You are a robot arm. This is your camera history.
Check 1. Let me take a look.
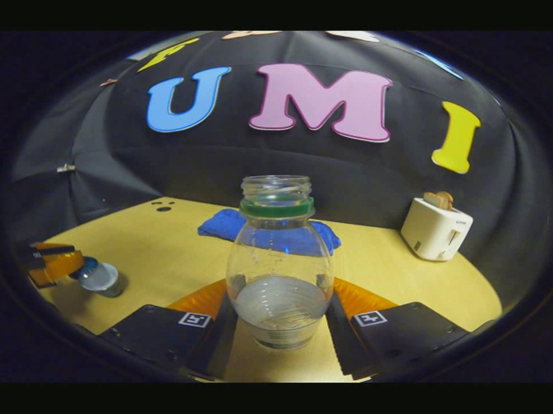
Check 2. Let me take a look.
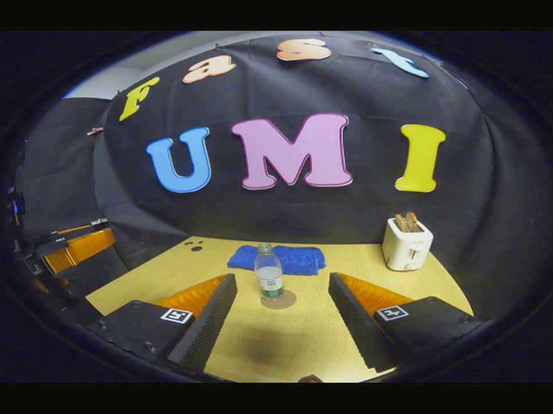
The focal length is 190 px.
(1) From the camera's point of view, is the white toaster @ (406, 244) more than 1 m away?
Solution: No
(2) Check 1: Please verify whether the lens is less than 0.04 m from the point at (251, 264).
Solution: No
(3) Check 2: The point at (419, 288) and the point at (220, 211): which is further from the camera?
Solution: point at (220, 211)
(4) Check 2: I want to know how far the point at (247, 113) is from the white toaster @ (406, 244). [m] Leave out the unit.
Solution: 0.666
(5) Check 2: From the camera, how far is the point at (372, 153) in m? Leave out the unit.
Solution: 0.537
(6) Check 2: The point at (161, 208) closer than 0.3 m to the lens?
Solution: No
